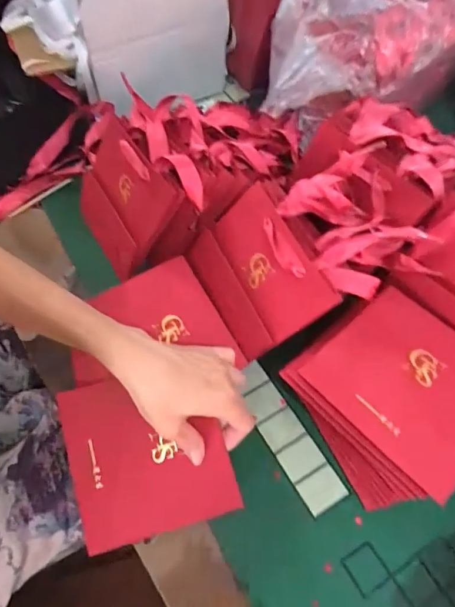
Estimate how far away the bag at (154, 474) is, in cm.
37.2
